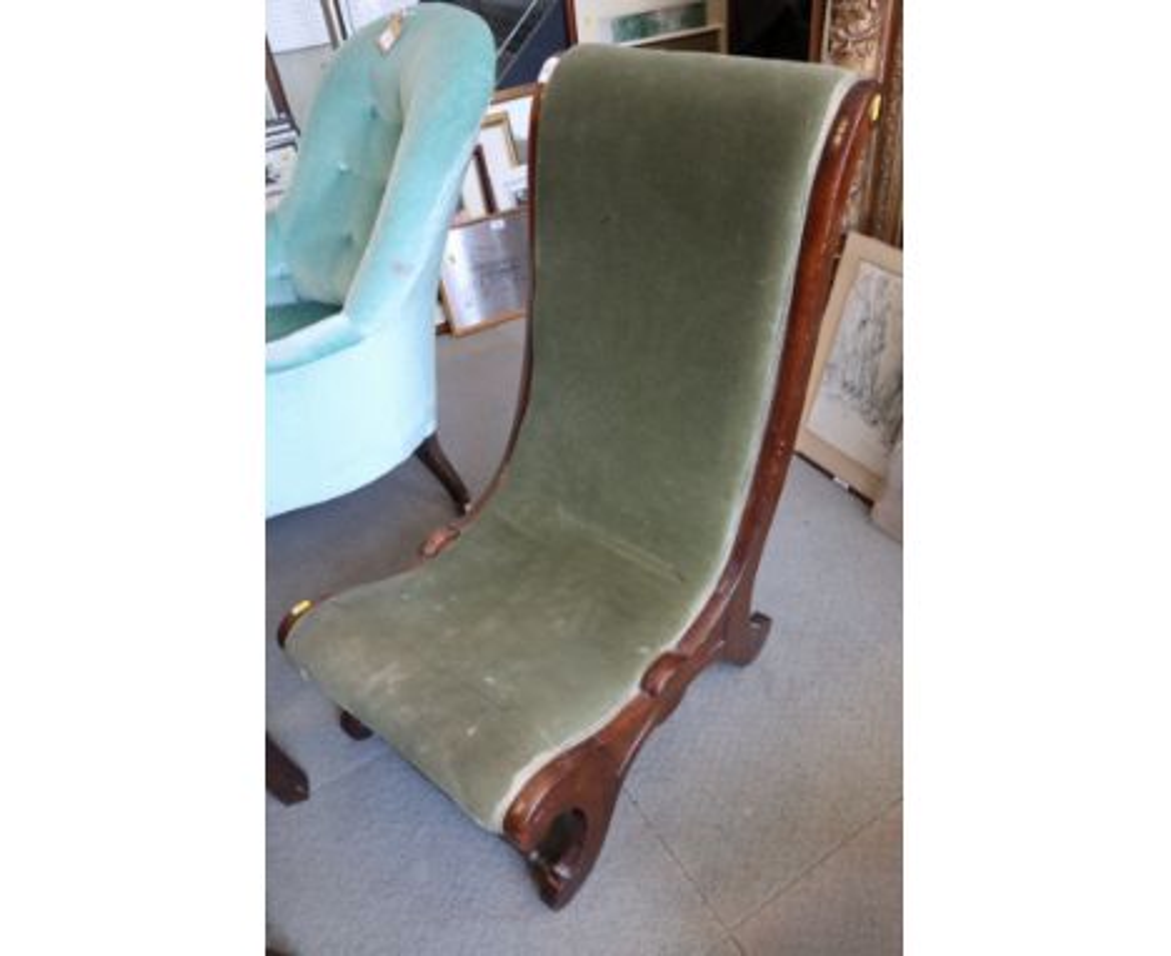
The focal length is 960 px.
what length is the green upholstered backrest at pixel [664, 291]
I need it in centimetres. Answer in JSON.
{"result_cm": 63.4}
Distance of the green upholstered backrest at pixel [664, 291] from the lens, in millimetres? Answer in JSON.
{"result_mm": 1206}
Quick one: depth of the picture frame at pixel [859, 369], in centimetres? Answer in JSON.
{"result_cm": 177.4}
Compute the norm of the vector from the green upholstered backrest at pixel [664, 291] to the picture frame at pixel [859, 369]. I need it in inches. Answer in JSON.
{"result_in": 27.6}
